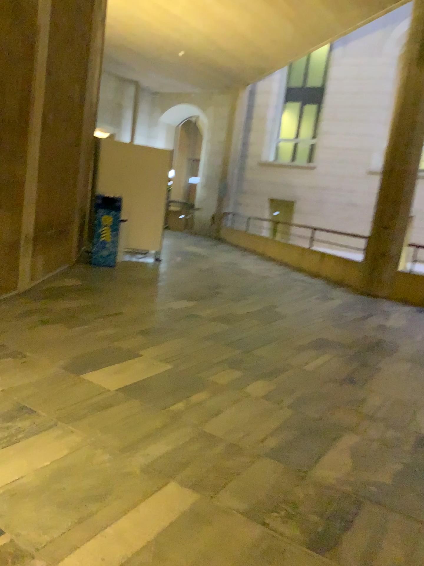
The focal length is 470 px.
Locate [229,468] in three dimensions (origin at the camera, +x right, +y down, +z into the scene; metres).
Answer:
(0.08, 0.83, 2.03)

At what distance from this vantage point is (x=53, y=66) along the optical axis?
4602 millimetres

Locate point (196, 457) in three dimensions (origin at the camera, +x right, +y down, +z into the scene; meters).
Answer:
(-0.07, 0.80, 2.08)

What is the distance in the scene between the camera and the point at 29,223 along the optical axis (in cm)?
440

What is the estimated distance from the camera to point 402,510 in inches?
74.6

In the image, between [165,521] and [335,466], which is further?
[335,466]

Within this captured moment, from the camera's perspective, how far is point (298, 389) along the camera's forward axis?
10.1 ft

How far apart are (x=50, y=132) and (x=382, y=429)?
13.3 ft

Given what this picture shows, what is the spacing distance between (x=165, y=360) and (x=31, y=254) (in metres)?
2.12

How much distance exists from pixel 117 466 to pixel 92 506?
0.26 m

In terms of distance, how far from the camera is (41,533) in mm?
1516

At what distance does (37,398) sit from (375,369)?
2562 mm

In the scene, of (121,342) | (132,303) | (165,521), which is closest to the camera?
(165,521)

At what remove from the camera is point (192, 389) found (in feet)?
9.36

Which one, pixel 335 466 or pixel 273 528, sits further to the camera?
pixel 335 466

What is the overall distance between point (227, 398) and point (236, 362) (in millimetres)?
676

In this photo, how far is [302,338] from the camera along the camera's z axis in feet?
14.3

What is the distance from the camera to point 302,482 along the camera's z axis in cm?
200

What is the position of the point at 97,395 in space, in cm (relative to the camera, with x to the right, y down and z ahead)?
(-62, 65, 257)

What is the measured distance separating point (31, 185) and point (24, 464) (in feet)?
10.0

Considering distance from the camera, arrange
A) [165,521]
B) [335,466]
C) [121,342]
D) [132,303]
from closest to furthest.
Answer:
[165,521]
[335,466]
[121,342]
[132,303]

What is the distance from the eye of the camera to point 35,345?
3203 millimetres

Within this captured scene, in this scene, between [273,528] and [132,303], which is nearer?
[273,528]
